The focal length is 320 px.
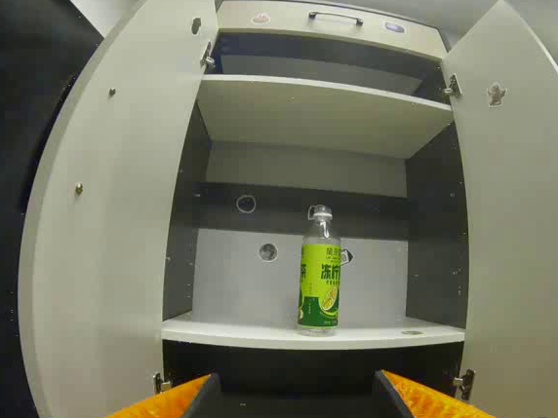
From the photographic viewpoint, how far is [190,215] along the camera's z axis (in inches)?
22.64

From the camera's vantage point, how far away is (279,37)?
1.810ft

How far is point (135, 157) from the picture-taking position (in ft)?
0.907

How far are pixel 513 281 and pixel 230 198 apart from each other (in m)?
0.567

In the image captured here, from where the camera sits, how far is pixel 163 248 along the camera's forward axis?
0.372m

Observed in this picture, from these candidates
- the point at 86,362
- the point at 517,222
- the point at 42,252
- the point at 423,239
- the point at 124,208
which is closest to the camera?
the point at 42,252

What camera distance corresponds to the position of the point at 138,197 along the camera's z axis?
29.1 centimetres

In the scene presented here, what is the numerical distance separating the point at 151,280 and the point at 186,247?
0.233 meters

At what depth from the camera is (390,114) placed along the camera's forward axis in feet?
1.740

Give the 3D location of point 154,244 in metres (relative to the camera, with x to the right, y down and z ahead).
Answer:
(-0.148, 0.044, 0.343)

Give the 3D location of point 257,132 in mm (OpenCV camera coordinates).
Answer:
(-49, -190, 651)

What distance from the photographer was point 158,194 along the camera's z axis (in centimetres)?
35.0

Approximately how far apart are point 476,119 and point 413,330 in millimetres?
413

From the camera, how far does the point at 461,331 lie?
0.375 meters

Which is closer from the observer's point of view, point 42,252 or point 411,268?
point 42,252

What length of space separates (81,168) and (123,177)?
7.0 cm

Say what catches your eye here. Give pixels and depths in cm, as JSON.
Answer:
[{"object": "green-labelled bottle", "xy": [317, 271], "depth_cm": 42.0}]

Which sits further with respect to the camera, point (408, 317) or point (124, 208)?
point (408, 317)
